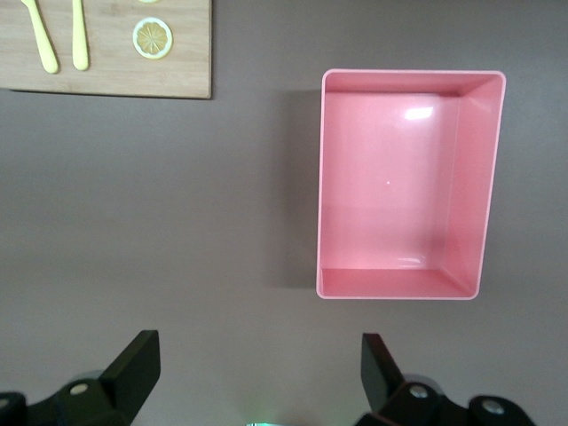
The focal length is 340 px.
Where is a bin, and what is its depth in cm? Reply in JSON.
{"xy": [404, 282], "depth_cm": 55.0}
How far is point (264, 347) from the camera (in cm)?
63.2
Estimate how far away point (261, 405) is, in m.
0.655
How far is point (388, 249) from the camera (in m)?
0.594
